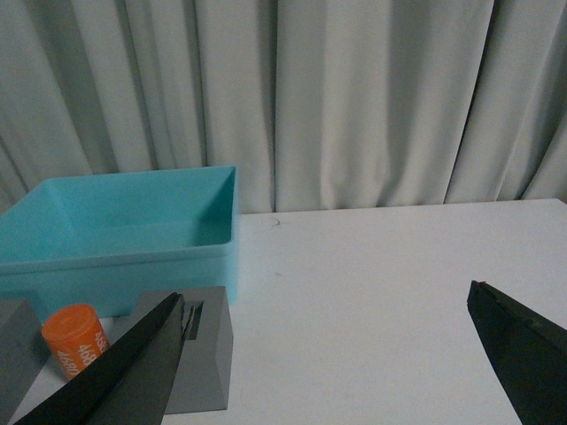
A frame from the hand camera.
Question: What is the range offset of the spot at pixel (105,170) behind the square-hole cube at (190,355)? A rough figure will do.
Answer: roughly 306 mm

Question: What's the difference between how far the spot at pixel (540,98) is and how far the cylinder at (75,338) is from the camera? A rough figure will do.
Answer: roughly 238 mm

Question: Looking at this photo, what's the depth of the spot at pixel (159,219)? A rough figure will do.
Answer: roughly 618 mm

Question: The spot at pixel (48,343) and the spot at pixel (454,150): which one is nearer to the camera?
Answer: the spot at pixel (48,343)

